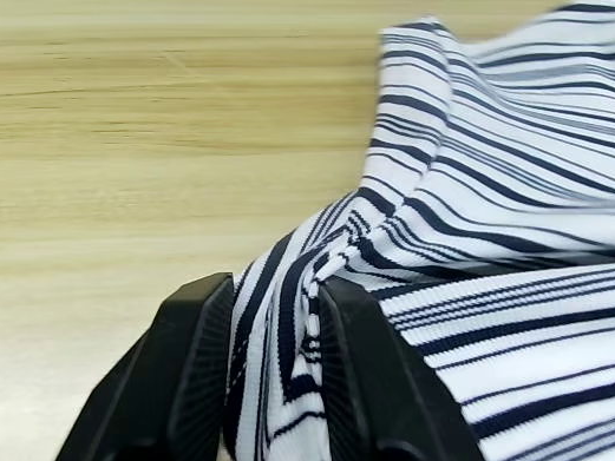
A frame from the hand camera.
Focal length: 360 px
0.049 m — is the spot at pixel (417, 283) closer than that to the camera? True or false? False.
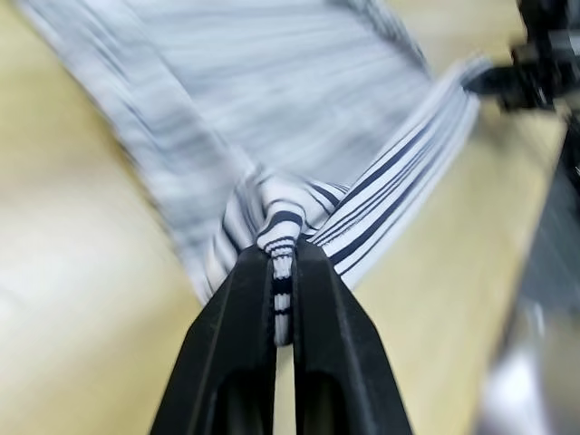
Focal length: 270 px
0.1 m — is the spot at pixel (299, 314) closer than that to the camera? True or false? True.
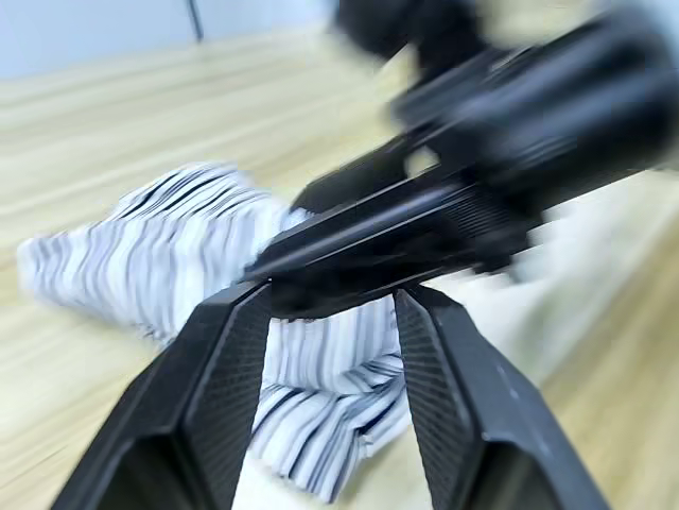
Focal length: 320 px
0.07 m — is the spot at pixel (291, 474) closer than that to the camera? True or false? False.
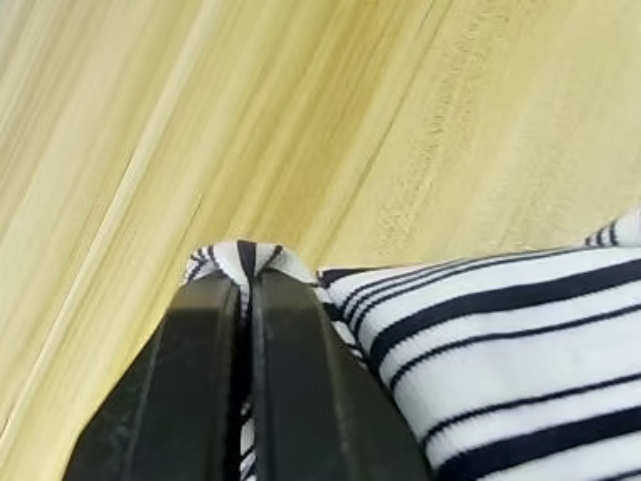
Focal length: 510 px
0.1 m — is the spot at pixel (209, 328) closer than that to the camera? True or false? True.
